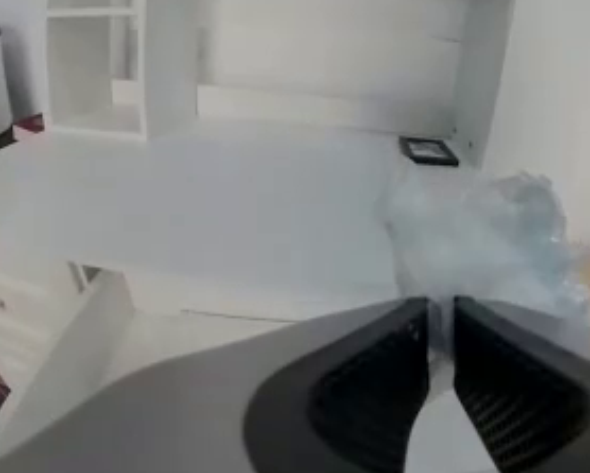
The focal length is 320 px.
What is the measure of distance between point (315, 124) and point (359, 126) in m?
0.116

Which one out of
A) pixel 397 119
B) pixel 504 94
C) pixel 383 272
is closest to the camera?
pixel 383 272

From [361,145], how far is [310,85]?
0.823ft

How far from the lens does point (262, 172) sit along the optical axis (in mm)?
549

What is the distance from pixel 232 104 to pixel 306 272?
62.7cm

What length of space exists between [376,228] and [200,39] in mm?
743

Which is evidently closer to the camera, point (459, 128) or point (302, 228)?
point (302, 228)

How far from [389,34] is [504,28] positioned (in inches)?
12.85

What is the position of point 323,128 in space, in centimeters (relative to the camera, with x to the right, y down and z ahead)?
(6.1, -26.6, 78.3)

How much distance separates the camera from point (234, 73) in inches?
32.70

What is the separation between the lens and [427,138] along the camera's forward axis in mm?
724

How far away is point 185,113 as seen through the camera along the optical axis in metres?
0.779

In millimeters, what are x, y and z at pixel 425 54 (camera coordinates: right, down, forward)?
(310, -468, 685)

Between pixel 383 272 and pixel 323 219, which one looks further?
pixel 323 219

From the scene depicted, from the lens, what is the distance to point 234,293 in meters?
0.414

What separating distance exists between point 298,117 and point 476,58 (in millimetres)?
472

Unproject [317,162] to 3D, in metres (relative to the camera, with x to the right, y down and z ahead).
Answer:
(0.037, -0.135, 0.595)

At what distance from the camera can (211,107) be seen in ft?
2.720

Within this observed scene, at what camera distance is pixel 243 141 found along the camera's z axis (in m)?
0.681

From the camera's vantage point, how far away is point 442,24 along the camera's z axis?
63.3cm

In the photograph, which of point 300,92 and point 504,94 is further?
point 300,92

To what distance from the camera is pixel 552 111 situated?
657 mm

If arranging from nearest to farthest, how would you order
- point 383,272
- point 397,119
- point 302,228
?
point 383,272 → point 302,228 → point 397,119
